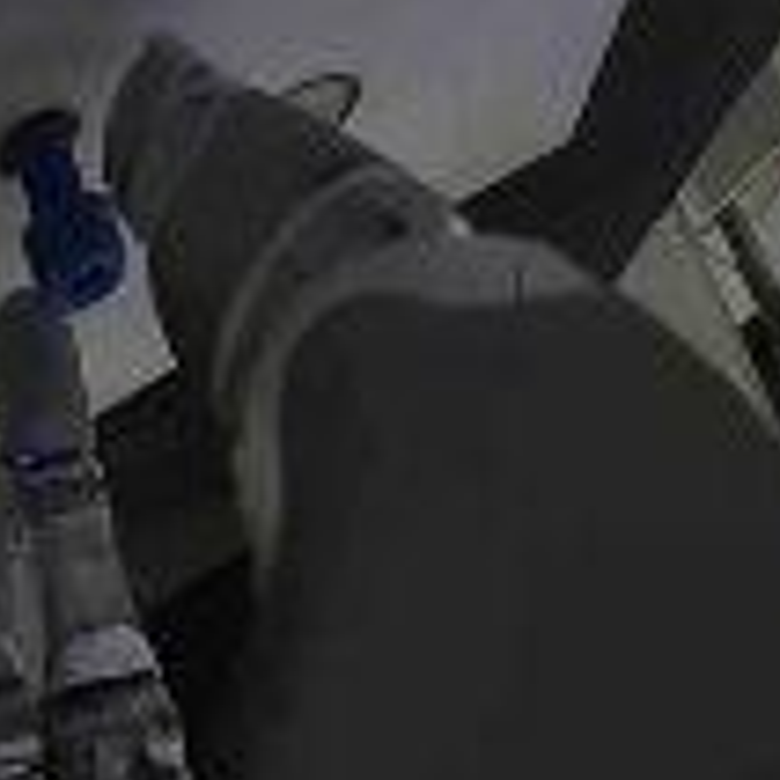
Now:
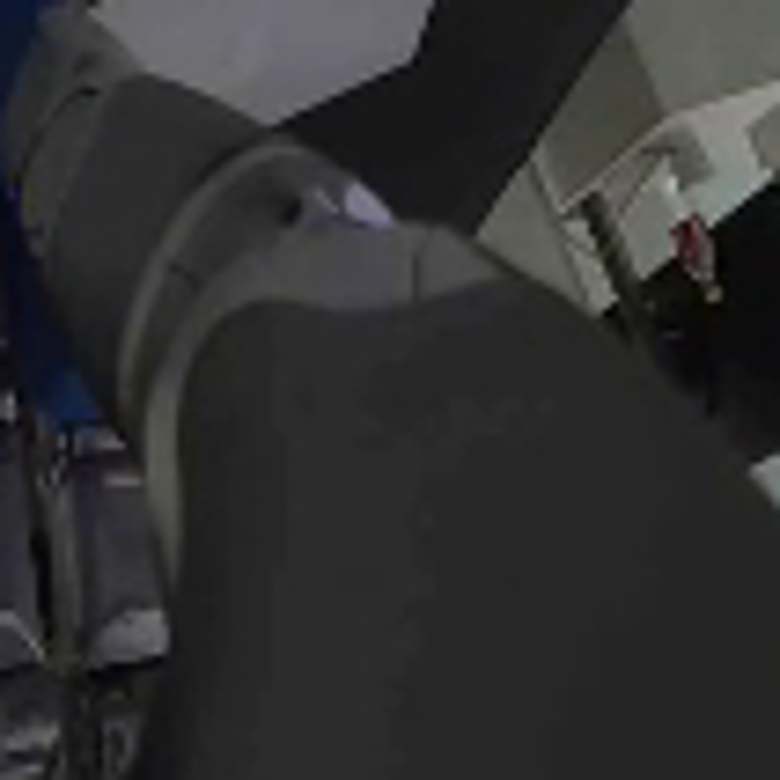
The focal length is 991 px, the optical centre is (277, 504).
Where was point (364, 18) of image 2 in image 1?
[531, 111]
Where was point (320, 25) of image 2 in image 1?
[494, 125]
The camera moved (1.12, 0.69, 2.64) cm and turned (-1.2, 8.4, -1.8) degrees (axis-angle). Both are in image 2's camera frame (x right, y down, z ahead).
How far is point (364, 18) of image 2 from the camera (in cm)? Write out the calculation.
Match in image 1: (531, 111)
Lens distortion: too large to triangulate
Depth ≈ 20.6 cm
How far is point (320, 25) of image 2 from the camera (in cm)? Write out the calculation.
Match in image 1: (494, 125)
Lens distortion: too large to triangulate
Depth ≈ 20.0 cm
